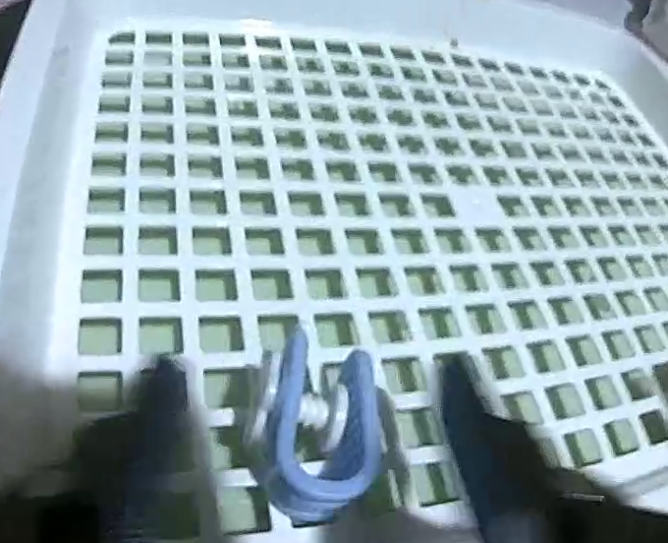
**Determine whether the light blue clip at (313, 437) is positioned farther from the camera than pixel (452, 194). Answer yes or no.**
No.

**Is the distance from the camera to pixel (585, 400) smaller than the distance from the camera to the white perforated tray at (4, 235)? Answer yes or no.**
No.

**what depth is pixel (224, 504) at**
About 0.129 m.

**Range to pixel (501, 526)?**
About 0.083 m.

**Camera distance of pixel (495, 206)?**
About 0.214 m.

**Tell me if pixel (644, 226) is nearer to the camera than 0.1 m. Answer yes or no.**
No.

